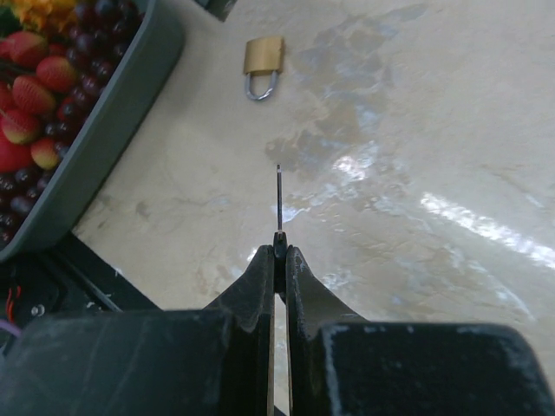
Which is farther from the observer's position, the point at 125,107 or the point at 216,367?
the point at 125,107

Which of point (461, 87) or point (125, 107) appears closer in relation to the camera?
point (461, 87)

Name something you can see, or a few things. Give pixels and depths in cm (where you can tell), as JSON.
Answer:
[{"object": "small brass padlock", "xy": [263, 61], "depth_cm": 30.3}, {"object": "key", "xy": [278, 197]}]

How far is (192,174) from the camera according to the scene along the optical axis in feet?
1.094

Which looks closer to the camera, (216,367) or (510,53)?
(216,367)

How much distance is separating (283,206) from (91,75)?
0.750ft

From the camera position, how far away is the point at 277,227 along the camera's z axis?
291mm

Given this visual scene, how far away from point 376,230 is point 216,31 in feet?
0.844

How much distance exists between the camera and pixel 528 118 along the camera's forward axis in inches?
8.98

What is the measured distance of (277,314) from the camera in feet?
0.924

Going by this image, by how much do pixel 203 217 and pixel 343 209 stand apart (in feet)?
0.440

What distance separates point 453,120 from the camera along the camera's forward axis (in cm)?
24.6

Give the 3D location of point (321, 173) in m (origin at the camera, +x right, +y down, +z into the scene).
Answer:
(0.030, -0.033, 0.282)

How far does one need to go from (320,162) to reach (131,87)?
7.69 inches

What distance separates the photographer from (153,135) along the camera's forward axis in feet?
1.183

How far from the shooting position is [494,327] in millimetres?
33

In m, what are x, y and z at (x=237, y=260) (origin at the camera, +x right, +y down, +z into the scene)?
(-0.042, 0.042, 0.302)

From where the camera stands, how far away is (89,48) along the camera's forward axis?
0.312 meters
